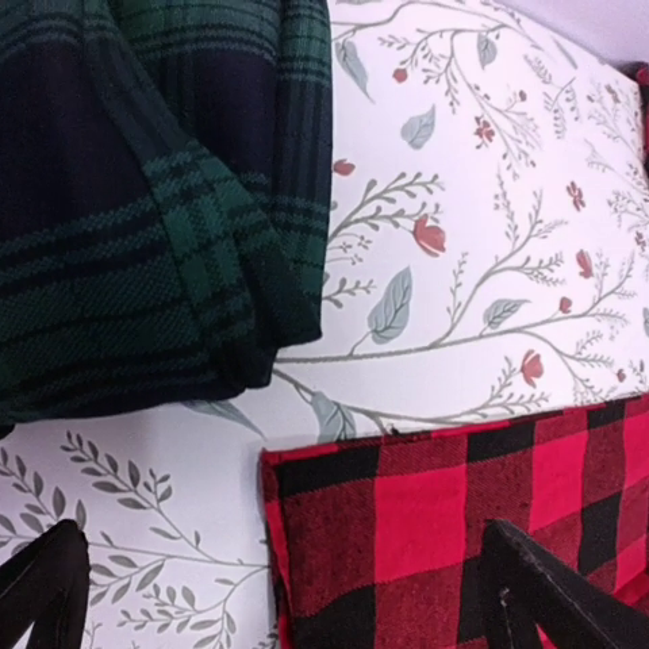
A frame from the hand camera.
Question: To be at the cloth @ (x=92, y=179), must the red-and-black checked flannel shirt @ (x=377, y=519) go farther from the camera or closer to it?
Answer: closer

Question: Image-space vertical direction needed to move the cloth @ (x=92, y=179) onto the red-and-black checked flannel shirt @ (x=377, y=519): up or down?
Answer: down

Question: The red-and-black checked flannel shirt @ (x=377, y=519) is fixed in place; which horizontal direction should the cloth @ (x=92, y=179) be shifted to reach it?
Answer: right

